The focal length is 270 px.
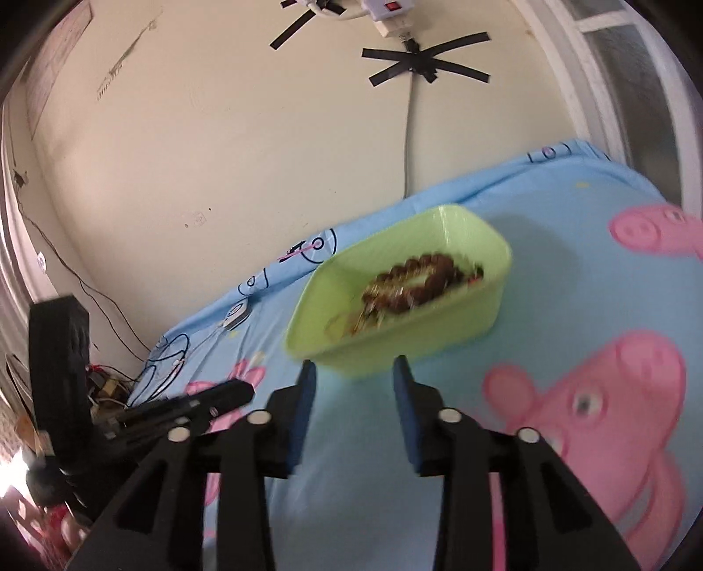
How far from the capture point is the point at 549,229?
0.712 feet

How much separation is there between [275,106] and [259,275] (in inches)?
12.20

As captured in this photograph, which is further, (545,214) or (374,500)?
(545,214)

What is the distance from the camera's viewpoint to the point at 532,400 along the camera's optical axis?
0.384 ft

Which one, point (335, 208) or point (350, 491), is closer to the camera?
point (350, 491)

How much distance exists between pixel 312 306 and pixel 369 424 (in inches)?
4.99

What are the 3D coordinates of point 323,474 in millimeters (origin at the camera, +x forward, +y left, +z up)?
(149, 20, -112)

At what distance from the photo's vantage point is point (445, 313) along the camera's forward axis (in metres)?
0.149

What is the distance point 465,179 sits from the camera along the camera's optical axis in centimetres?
36.3

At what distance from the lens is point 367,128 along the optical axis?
0.365 metres

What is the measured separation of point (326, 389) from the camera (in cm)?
21.6

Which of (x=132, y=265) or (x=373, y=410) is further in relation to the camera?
(x=132, y=265)

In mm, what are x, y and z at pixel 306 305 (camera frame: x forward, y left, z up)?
(249, 44, -4)

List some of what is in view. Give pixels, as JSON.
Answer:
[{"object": "brown bead bracelet", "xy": [418, 281]}]

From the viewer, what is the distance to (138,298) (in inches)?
23.93

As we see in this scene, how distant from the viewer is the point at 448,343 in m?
0.175

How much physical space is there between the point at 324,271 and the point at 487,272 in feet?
0.577

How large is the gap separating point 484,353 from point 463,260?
10.9 centimetres
